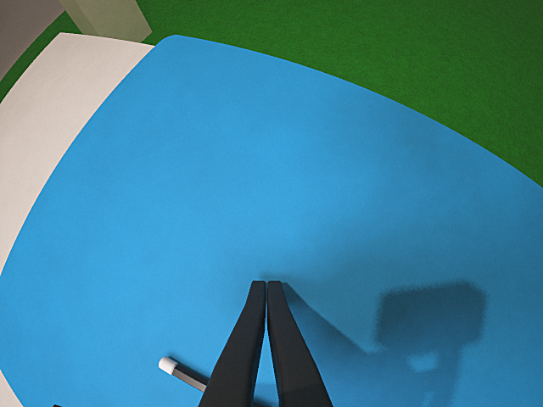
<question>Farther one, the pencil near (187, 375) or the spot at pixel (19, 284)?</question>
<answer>the spot at pixel (19, 284)</answer>
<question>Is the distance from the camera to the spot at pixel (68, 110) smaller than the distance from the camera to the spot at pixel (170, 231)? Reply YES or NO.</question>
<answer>NO</answer>
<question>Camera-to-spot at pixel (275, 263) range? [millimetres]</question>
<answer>170 millimeters</answer>
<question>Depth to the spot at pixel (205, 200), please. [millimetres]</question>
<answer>190 millimeters</answer>
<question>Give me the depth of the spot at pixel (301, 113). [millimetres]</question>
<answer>205 millimeters</answer>
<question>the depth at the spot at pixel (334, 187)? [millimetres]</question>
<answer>182 millimeters</answer>
